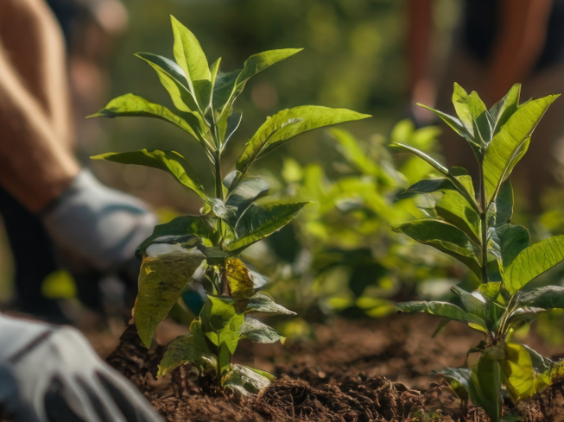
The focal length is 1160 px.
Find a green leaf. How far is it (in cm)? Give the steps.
Location: (291, 129)
Edges: (240, 153), (370, 115)
Apparent size = √((370 - 240)² + (153 - 115)²) = 135 px
Actual size ≈ 11.6 cm
Depth = focal length · actual size / apparent size = 1160 · 11.6 / 135 = 99.7 cm
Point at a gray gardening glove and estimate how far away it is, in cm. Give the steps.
Location: (98, 225)
Edges: (41, 211), (147, 236)
Apparent size = √((147 - 41)² + (236 - 211)²) = 109 px
Actual size ≈ 12.2 cm
Depth = focal length · actual size / apparent size = 1160 · 12.2 / 109 = 129.8 cm
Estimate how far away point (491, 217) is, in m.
1.035
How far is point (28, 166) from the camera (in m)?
1.326
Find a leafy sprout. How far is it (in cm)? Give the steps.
Location: (220, 209)
Edges: (198, 41), (220, 382)
Apparent size = √((220 - 198)² + (382 - 41)²) = 342 px
Actual size ≈ 30.6 cm
Depth = focal length · actual size / apparent size = 1160 · 30.6 / 342 = 103.8 cm
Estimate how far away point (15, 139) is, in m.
1.312
